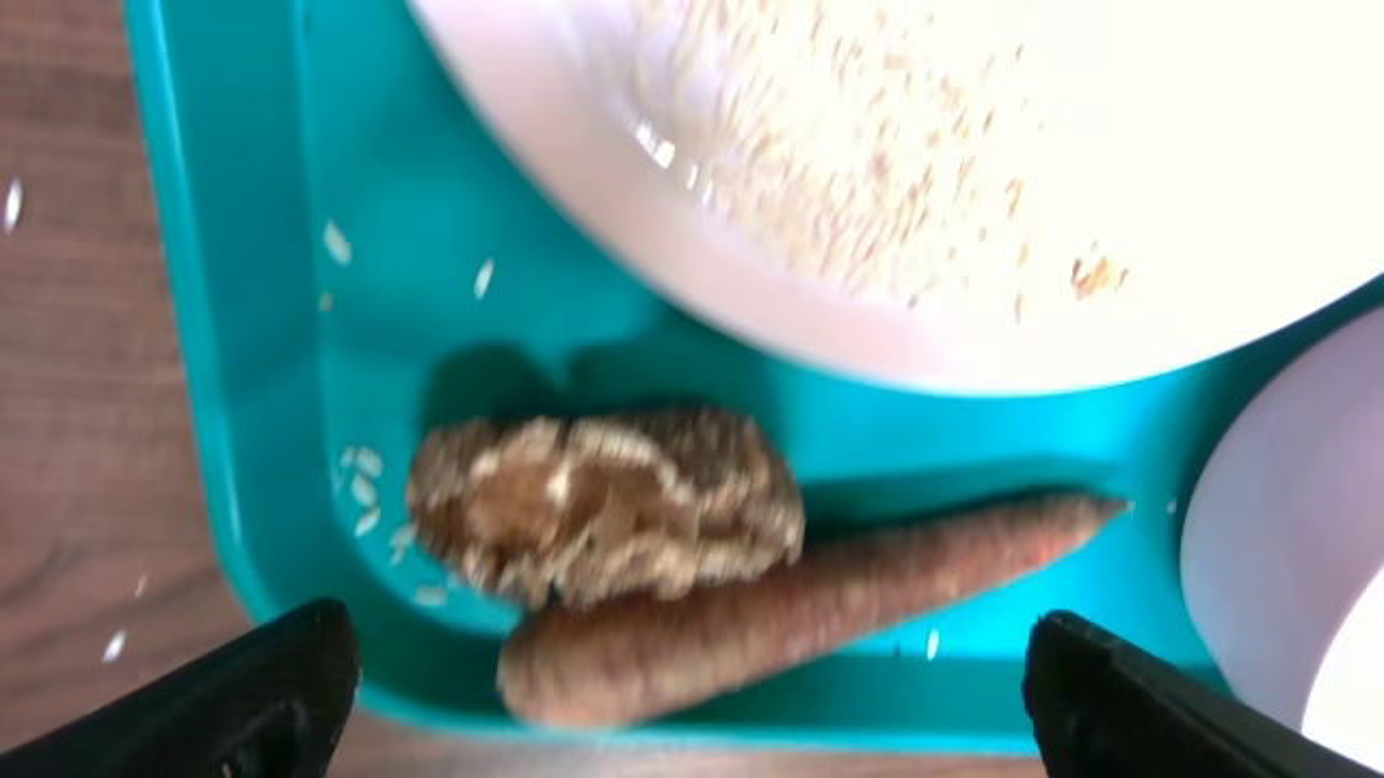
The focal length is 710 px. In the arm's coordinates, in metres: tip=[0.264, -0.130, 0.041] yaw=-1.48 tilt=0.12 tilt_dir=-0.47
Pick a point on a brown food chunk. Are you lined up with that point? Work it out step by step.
Brown food chunk: pixel (597, 506)
Where the gripper would land: (679, 545)
Error right in the image ≈ -0.014 m
Error up in the image ≈ 0.004 m
Image right, in the arm's axes = (cos(yaw), sin(yaw)) = (cos(-1.48), sin(-1.48)) = (0.091, -0.996)
Image up, in the arm's axes = (-sin(yaw), cos(yaw)) = (0.996, 0.091)
Move = error right * image right + error up * image up = -0.014 * (0.091, -0.996) + 0.004 * (0.996, 0.091) = (0.003, 0.014) m
New position = tip + move = (0.264, -0.130) + (0.003, 0.014) = (0.267, -0.116) m
Length of the move = sqrt(0.003^2 + 0.014^2) = 0.014 m
Lined up (within 0.02 m)? 0.014 < 0.02, so yes
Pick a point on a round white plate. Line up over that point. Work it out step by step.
Round white plate: pixel (1218, 104)
Where the gripper would land: (679, 545)
Error right in the image ≈ 0.086 m
Error up in the image ≈ 0.071 m
Image right, in the arm's axes = (cos(yaw), sin(yaw)) = (cos(-1.48), sin(-1.48)) = (0.091, -0.996)
Image up, in the arm's axes = (-sin(yaw), cos(yaw)) = (0.996, 0.091)
Move = error right * image right + error up * image up = 0.086 * (0.091, -0.996) + 0.071 * (0.996, 0.091) = (0.079, -0.079) m
New position = tip + move = (0.264, -0.130) + (0.079, -0.079) = (0.343, -0.209) m
Length of the move = sqrt(0.079^2 + (-0.079)^2) = 0.112 m
Already lined up (within 0.02 m)? 0.112 >= 0.02, so no
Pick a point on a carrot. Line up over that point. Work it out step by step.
Carrot: pixel (617, 662)
Where the gripper would land: (679, 545)
Error right in the image ≈ -0.011 m
Error up in the image ≈ -0.025 m
Image right, in the arm's axes = (cos(yaw), sin(yaw)) = (cos(-1.48), sin(-1.48)) = (0.091, -0.996)
Image up, in the arm's axes = (-sin(yaw), cos(yaw)) = (0.996, 0.091)
Move = error right * image right + error up * image up = -0.011 * (0.091, -0.996) + (-0.025) * (0.996, 0.091) = (-0.026, 0.009) m
New position = tip + move = (0.264, -0.130) + (-0.026, 0.009) = (0.238, -0.121) m
Length of the move = sqrt((-0.026)^2 + 0.009^2) = 0.028 m
Already lined up (within 0.02 m)? 0.028 >= 0.02, so no
